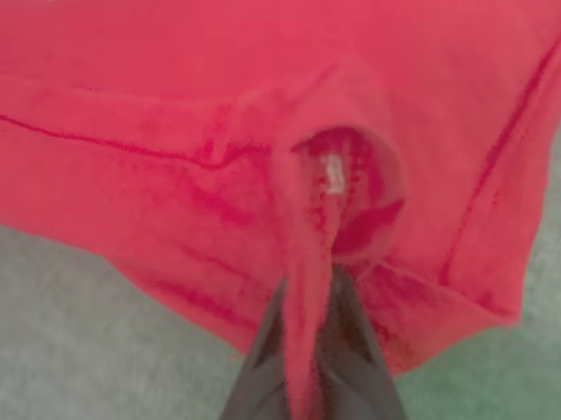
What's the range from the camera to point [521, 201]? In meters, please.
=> 0.126 meters, roughly.
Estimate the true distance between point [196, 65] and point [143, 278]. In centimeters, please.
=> About 6.2 centimeters.
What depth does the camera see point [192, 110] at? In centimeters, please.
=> Point [192, 110] sits about 14.2 centimeters away.
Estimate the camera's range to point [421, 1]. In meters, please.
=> It's roughly 0.140 meters from the lens.
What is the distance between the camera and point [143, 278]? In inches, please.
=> 5.4 inches or so.
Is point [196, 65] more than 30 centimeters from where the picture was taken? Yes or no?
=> No
